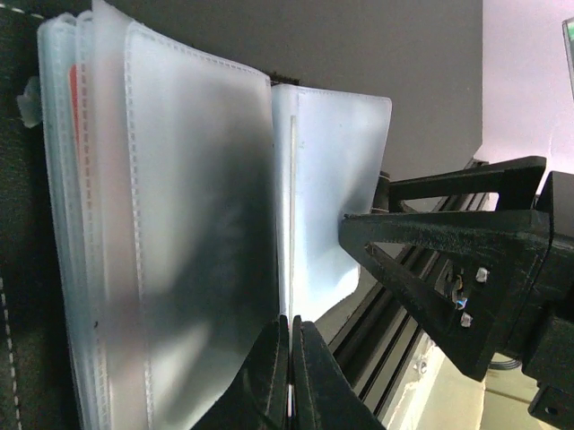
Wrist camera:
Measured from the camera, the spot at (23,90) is 6.7 cm away.
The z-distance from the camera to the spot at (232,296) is 10.0 cm.
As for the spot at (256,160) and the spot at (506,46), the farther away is the spot at (506,46).
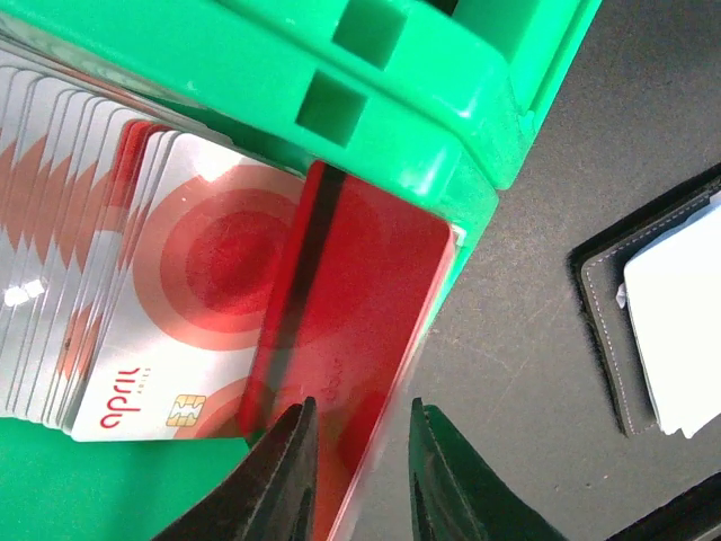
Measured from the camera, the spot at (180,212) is 10.0 cm away.
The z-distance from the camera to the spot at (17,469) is 10.4 cm.
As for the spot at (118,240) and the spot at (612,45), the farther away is the spot at (612,45).
